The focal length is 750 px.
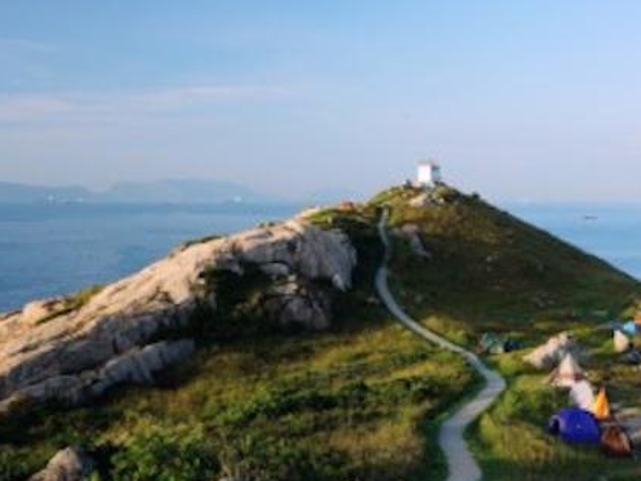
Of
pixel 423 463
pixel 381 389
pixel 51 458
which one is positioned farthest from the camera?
pixel 381 389

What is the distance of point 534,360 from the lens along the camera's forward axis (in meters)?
36.5

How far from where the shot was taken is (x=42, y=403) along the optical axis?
123 ft

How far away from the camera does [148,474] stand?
48.6ft

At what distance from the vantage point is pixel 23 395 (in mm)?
37835

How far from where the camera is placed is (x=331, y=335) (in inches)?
1873

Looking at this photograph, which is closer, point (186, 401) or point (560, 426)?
point (560, 426)

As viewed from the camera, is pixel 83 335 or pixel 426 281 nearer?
pixel 83 335

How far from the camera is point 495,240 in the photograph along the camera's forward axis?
73.3 m

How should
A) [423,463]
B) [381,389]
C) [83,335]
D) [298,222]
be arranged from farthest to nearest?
[298,222] → [83,335] → [381,389] → [423,463]

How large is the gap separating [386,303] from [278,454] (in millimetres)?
36938

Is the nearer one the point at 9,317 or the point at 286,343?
the point at 286,343

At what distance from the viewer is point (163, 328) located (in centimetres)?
4583

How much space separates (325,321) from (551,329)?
48.6 feet

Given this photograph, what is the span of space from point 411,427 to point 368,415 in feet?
9.83

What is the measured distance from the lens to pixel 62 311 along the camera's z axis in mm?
52358

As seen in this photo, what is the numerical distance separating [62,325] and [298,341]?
1374 cm

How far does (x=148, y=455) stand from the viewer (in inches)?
611

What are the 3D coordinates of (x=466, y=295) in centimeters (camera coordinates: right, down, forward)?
(1158, 443, 5841)

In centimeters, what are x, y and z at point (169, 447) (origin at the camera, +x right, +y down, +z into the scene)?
(-306, 429, 1614)

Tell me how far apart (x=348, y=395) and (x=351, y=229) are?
38.5 metres

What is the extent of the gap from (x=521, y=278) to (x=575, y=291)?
4.71m

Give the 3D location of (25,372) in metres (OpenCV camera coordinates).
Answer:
(-14.77, 6.69, 40.46)
